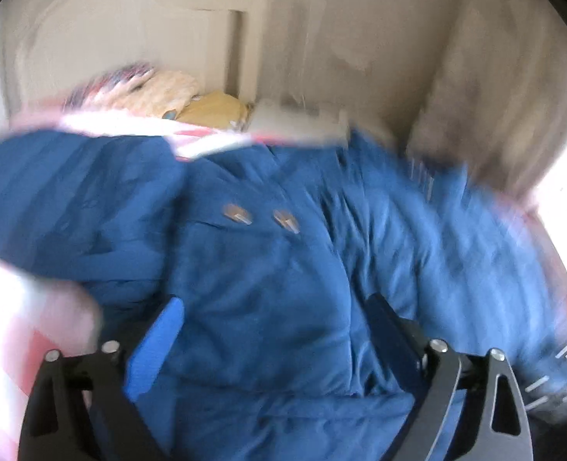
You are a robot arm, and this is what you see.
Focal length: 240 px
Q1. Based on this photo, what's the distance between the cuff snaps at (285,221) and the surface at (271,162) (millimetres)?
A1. approximately 85 mm

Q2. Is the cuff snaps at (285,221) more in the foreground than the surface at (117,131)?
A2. yes

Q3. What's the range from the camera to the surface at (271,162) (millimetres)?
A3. approximately 249 mm

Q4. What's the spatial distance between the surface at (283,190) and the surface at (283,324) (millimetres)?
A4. approximately 126 mm

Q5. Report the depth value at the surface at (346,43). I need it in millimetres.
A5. approximately 676 mm

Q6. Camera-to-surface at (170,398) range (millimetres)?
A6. approximately 96 mm

